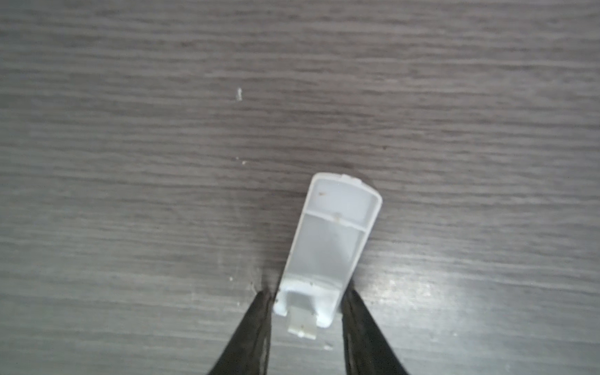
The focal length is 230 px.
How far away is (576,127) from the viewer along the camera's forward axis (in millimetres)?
72

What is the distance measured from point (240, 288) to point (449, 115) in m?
0.099

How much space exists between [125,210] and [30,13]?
6.5cm

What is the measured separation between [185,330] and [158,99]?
0.093 m

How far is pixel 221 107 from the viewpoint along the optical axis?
0.256 feet

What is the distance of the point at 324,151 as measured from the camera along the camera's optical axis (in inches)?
3.15

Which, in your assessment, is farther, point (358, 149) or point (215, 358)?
point (215, 358)

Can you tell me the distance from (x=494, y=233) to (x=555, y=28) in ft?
0.210

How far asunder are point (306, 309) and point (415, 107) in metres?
0.081

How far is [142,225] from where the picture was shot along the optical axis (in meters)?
0.094

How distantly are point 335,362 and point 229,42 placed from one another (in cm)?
12.8

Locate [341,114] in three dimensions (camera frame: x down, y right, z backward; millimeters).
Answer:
(-23, 14, -76)

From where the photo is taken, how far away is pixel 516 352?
101mm

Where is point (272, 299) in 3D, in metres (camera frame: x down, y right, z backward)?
(0.043, -0.011, -0.100)

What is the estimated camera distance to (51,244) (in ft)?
0.326

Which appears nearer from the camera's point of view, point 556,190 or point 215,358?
point 556,190

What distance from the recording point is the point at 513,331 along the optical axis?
3.85 inches

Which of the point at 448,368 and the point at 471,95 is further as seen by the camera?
the point at 448,368

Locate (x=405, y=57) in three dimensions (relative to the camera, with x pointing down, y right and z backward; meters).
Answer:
(-0.038, 0.033, -0.070)

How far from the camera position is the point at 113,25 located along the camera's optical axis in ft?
0.238

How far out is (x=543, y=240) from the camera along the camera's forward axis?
0.085 m
